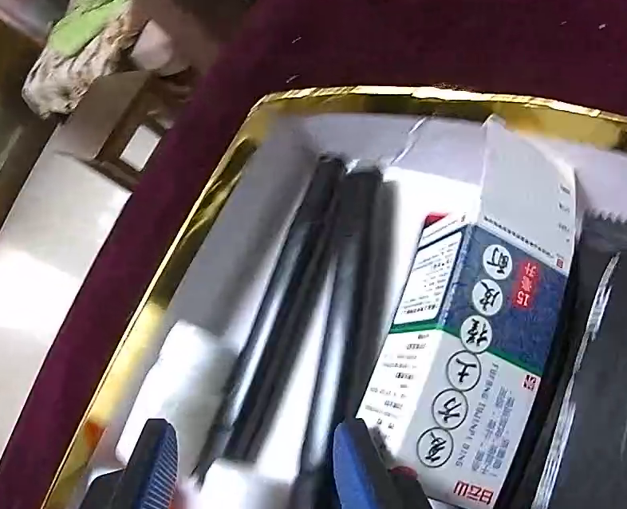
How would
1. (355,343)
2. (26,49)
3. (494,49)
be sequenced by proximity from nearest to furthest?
(355,343) → (494,49) → (26,49)

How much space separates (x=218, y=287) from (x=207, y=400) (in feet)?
0.165

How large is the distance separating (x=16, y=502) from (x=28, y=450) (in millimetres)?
35

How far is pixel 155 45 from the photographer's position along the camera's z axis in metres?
1.294

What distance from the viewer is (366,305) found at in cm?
16.3

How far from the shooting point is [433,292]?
0.118 m

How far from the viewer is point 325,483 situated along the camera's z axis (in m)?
0.138

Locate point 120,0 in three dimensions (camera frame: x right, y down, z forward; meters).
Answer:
(-0.684, -0.982, 1.584)

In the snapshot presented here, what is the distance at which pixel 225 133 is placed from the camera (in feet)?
0.854

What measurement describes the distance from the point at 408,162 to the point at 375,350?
0.072 m

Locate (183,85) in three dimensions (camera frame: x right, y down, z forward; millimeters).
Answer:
(-388, -531, 1431)

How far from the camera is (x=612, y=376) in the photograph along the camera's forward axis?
96 mm

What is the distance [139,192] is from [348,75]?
140 millimetres

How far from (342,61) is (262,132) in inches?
2.84

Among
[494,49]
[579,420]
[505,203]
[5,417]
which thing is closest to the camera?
[579,420]

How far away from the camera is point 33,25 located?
2303 mm

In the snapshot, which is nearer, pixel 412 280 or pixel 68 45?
pixel 412 280

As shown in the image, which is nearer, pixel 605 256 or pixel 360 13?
pixel 605 256

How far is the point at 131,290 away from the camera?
9.73 inches

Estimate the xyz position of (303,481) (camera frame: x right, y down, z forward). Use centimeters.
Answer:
(-0.2, 6.9, 14.0)

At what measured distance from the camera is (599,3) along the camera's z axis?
17.3cm

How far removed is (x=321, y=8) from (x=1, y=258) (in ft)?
8.546

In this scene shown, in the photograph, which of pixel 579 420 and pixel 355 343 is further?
pixel 355 343
